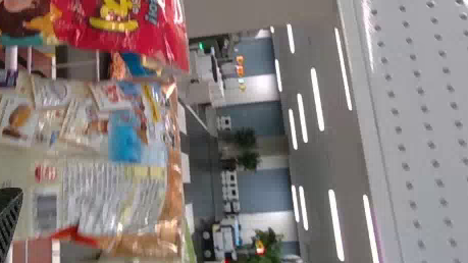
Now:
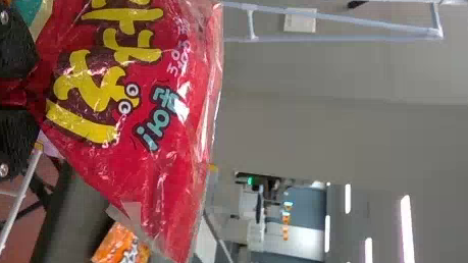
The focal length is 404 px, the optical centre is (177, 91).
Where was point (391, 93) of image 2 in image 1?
out of view
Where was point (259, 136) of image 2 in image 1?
[203, 2]
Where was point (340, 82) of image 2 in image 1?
out of view
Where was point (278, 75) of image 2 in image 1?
out of view
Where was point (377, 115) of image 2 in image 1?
out of view
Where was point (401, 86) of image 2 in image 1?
out of view
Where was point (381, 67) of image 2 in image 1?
out of view
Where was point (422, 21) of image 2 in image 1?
out of view
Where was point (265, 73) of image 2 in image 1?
out of view
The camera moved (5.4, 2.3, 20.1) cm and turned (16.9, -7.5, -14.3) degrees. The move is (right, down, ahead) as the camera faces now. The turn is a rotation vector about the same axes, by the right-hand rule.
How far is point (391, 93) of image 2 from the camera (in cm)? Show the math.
Match in image 1: out of view, so can't triangulate
Depth ≈ 129.9 cm
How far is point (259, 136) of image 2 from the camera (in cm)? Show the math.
Match in image 1: (203, 2)
Lens distortion: small
With the camera's turn undone = (203, 2) rotated by (-16.9, 7.5, 14.3) degrees = (262, 137)
Parallax in x = 262 - 259 = 3 px, too small to triangulate
Depth ≈ 162.5 cm
